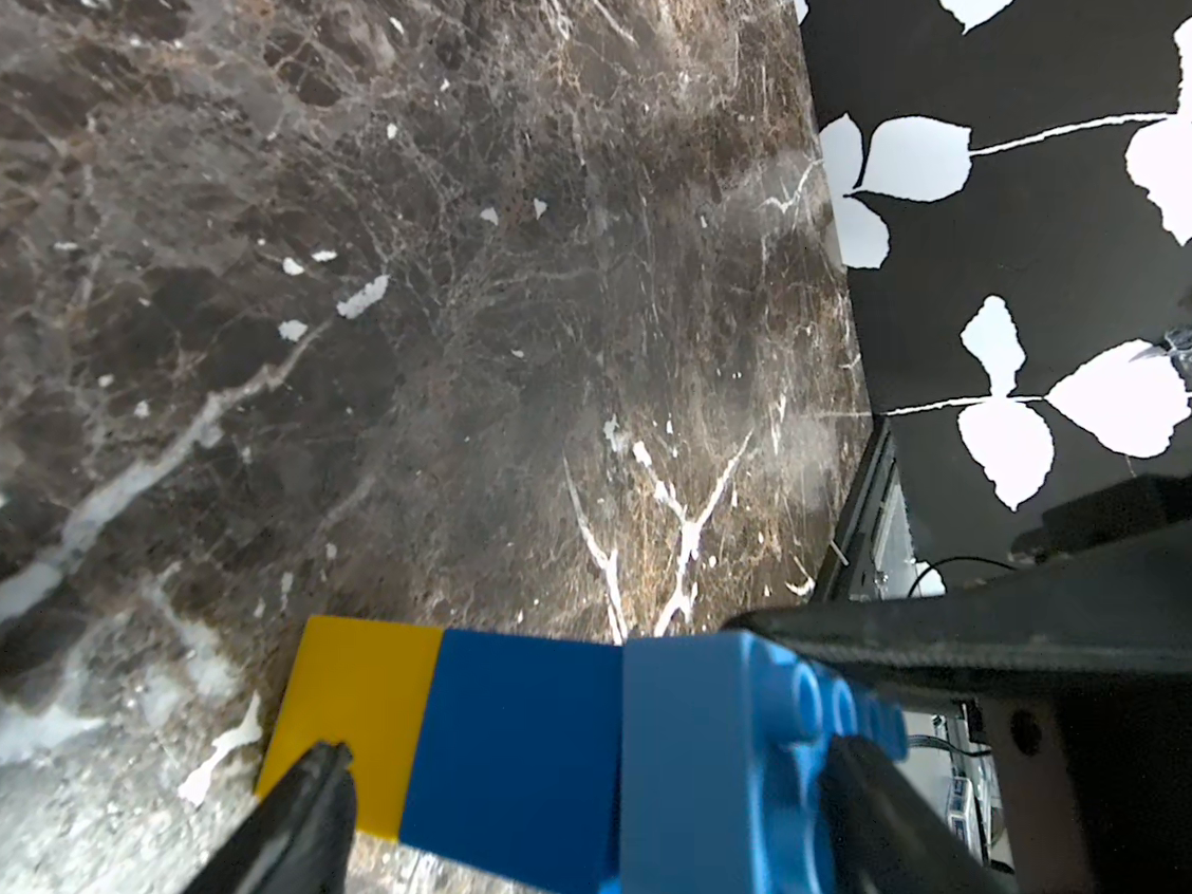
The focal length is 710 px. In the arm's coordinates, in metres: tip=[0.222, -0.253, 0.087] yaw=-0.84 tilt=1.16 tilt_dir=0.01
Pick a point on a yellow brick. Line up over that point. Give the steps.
Yellow brick: at (356, 694)
Spot straight below the gripper: (576, 768)
Error right in the image ~ 0.005 m (as if seen from straight overhead; perspective puts the point's pixel left of the landing spot)
Error up in the image ~ 0.005 m
Image right, in the arm's axes = (cos(yaw), sin(yaw)) = (cos(-0.84), sin(-0.84)) = (0.667, -0.745)
Image up, in the arm's axes = (-sin(yaw), cos(yaw)) = (0.745, 0.667)
Move = error right * image right + error up * image up = 0.005 * (0.667, -0.745) + 0.005 * (0.745, 0.667) = (0.007, 0.000) m
New position = tip + move = (0.222, -0.253) + (0.007, 0.000) = (0.229, -0.253) m
Length of the move = sqrt(0.007**2 + 0.000**2) = 0.007 m
Already lined up (within 0.02 m)? 0.007 < 0.02, so yes
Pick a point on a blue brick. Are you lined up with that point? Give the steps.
Blue brick: at (511, 804)
Spot straight below the gripper: (576, 768)
Error right in the image ~ 0.004 m
Error up in the image ~ -0.006 m
Image right, in the arm's axes = (cos(yaw), sin(yaw)) = (cos(-0.84), sin(-0.84)) = (0.667, -0.745)
Image up, in the arm's axes = (-sin(yaw), cos(yaw)) = (0.745, 0.667)
Move = error right * image right + error up * image up = 0.004 * (0.667, -0.745) + (-0.006) * (0.745, 0.667) = (-0.002, -0.007) m
New position = tip + move = (0.222, -0.253) + (-0.002, -0.007) = (0.220, -0.260) m
Length of the move = sqrt((-0.002)**2 + (-0.007)**2) = 0.007 m
Lined up (within 0.02 m)? 0.007 < 0.02, so yes
